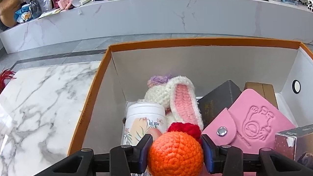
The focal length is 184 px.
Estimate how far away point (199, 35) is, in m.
1.273
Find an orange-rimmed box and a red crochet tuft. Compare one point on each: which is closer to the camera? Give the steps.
Orange-rimmed box: pixel (95, 88), depth: about 18.0 cm
Red crochet tuft: pixel (184, 129), depth: about 13.5 cm
Compare the depths: 13.5 < 18.0
Closer: red crochet tuft
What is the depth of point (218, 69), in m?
0.260
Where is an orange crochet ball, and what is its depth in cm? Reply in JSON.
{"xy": [175, 159], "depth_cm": 11.0}
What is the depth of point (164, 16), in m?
1.208
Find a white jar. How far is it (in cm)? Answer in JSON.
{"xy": [145, 122], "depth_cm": 16.9}
